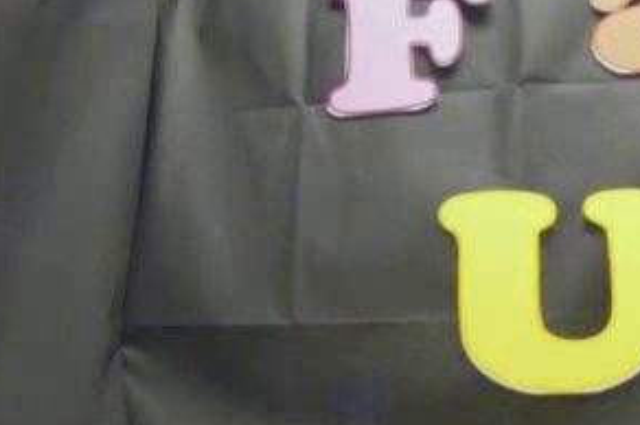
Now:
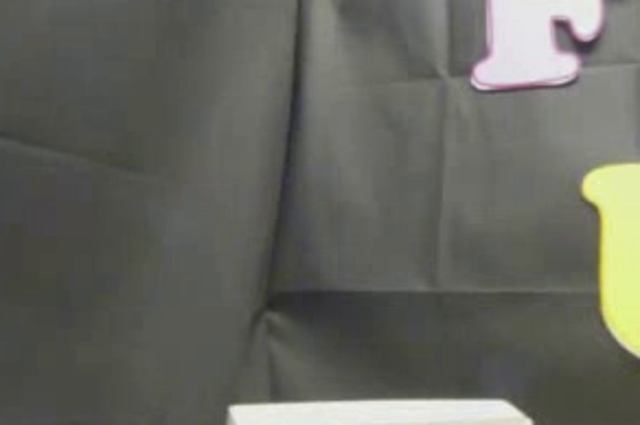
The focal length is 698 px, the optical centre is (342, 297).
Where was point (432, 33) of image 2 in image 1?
[290, 60]
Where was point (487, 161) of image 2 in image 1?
[343, 190]
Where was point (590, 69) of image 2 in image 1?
[448, 94]
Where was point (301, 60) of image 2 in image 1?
[158, 87]
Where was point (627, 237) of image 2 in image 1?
[484, 265]
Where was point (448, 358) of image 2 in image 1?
[305, 389]
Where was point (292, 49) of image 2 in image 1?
[149, 76]
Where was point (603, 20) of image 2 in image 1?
[463, 46]
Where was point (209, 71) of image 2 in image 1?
[63, 98]
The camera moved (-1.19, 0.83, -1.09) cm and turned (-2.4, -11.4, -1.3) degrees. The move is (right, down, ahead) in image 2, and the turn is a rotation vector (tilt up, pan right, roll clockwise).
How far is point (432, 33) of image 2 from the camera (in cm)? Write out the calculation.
In image 1: (290, 60)
Lens distortion: too large to triangulate
Depth ≈ 121.7 cm
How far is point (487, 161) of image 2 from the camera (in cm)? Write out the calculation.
In image 1: (343, 190)
Lens distortion: too large to triangulate
Depth ≈ 110.5 cm
